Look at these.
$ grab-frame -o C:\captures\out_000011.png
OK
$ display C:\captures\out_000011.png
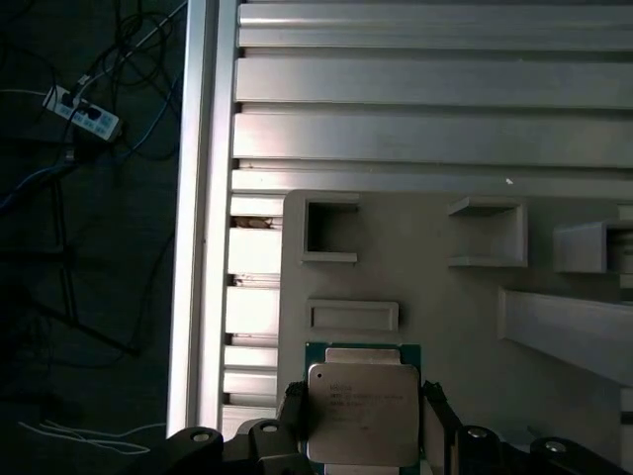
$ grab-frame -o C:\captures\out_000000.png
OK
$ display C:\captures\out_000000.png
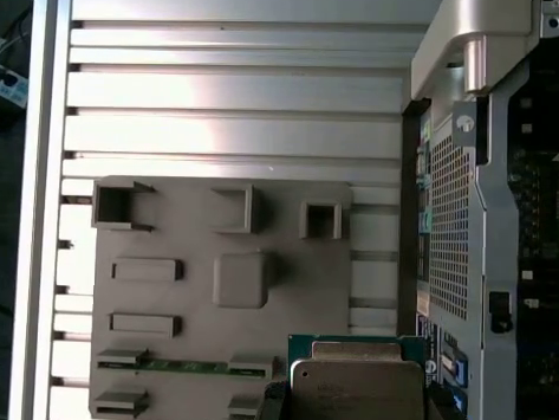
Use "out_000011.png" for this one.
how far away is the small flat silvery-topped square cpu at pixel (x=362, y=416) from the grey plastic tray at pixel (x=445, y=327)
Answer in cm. about 12.8 centimeters
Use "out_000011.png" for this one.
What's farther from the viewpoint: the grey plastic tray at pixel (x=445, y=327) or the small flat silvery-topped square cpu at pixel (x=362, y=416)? the grey plastic tray
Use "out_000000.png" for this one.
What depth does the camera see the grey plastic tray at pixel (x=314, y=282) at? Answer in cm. about 39.2 centimeters
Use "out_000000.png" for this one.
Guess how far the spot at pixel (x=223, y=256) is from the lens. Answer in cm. about 26.1 centimeters
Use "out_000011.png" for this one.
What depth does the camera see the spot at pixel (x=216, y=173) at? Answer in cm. about 27.1 centimeters
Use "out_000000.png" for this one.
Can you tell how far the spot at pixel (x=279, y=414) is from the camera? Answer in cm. about 12.6 centimeters
